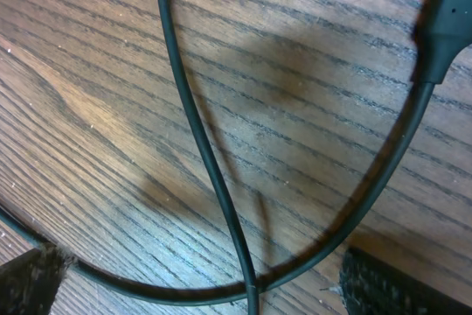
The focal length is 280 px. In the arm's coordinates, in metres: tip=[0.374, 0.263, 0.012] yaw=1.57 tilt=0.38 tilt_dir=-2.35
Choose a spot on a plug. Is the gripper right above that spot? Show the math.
Plug: at (454, 18)
Going straight down, the gripper lands at: (217, 236)
Offset right in the picture: about 0.064 m
Offset up in the picture: about 0.074 m
Picture right, in the arm's axes = (cos(yaw), sin(yaw)) = (cos(1.57), sin(1.57)) = (0.001, 1.000)
Picture up, in the arm's axes = (-sin(yaw), cos(yaw)) = (-1.000, 0.001)
Move = offset right * picture right + offset up * picture up = 0.064 * (0.001, 1.000) + 0.074 * (-1.000, 0.001) = (-0.074, 0.064) m
New position = tip + move = (0.374, 0.263) + (-0.074, 0.064) = (0.300, 0.327) m
Length of the move = sqrt((-0.074)^2 + 0.064^2) = 0.098 m
Lined up (within 0.02 m)? 0.098 >= 0.02, so no
